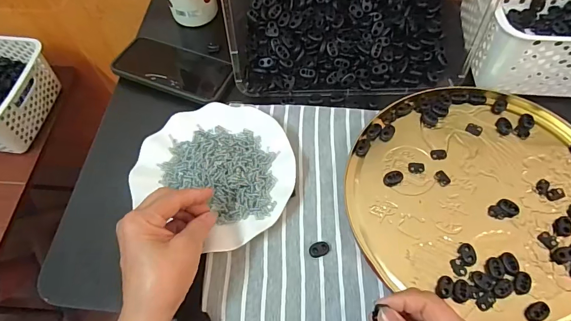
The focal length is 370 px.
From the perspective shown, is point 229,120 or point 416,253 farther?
point 229,120

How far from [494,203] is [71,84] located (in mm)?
854

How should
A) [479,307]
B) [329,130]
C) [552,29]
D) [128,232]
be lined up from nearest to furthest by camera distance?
[128,232] → [479,307] → [329,130] → [552,29]

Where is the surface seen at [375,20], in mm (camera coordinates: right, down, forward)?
(119, -185, 497)

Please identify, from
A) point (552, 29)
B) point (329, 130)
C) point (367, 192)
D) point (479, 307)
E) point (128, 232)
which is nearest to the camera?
point (128, 232)

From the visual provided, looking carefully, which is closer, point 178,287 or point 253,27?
point 178,287

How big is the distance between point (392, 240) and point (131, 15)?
59.3cm

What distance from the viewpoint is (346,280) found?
0.39 m

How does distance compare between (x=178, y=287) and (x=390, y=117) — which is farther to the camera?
(x=390, y=117)

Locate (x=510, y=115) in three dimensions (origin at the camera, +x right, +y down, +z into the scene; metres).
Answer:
(0.283, -0.057, 0.470)

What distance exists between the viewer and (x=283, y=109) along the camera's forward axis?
19.16 inches

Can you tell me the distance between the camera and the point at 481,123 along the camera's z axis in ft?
1.53

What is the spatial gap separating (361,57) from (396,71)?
0.05 metres

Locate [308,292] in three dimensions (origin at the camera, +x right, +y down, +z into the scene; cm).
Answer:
(2.3, 13.4, 38.3)

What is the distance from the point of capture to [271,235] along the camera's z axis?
41.2cm

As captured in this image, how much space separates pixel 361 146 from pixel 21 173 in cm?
64.0

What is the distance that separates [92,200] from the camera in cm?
45.3

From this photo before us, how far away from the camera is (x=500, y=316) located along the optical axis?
361mm

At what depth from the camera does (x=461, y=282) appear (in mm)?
376

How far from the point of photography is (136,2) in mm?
657

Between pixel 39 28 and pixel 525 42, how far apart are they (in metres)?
0.84

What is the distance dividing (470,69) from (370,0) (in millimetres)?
167

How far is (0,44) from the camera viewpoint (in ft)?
2.43
